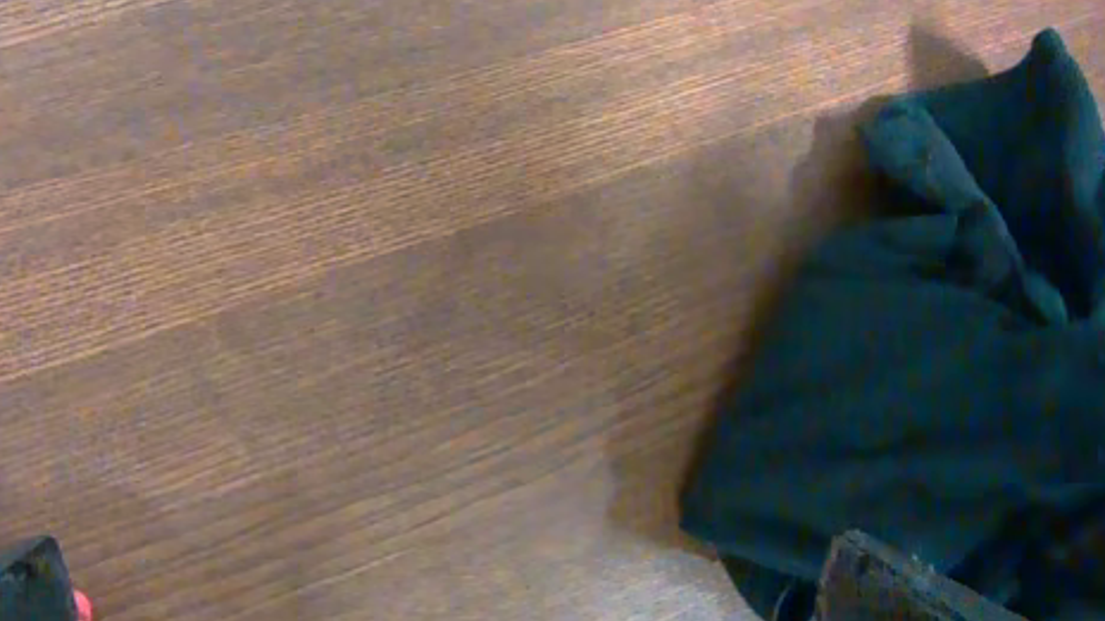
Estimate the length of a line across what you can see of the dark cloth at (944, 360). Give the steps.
True size ≈ 12.6 cm
Endpoints: (825, 241), (1096, 512)
Size in pixels = sqrt((1096 - 825)^2 + (512 - 241)^2) = 383 px
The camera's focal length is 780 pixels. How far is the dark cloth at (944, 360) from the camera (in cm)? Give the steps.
Depth = focal length * true size / size in pixels = 780 * 12.6 / 383 = 25.7 cm
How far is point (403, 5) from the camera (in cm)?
31.0
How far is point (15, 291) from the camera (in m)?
0.269
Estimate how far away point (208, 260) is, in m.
0.282
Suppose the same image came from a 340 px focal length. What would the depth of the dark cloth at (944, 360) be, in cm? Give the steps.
Depth = focal length * true size / size in pixels = 340 * 12.6 / 383 = 11.2 cm
